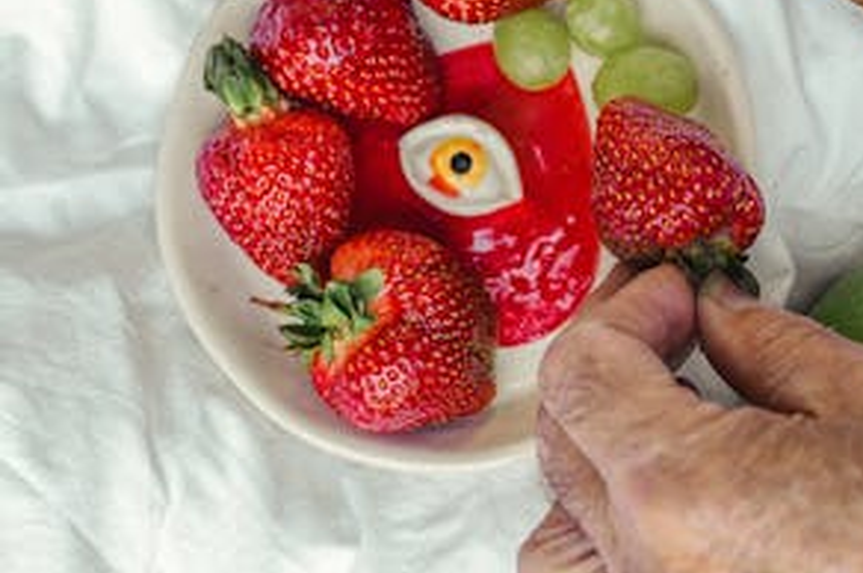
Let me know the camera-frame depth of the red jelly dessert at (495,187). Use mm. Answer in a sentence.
From where the picture was taken, the red jelly dessert at (495,187) is about 728 millimeters away.
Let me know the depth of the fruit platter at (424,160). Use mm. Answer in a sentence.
From where the picture was taken, the fruit platter at (424,160) is about 727 millimeters away.
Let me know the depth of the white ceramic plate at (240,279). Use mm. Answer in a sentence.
From where the picture was taken, the white ceramic plate at (240,279) is about 717 millimeters away.
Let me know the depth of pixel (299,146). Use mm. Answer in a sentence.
From where the picture was taken, pixel (299,146) is about 698 millimeters away.
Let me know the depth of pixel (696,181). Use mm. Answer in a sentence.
From where the picture was taken, pixel (696,181) is about 674 millimeters away.
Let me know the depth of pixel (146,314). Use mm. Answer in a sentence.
From where the picture was taken, pixel (146,314) is about 731 millimeters away.
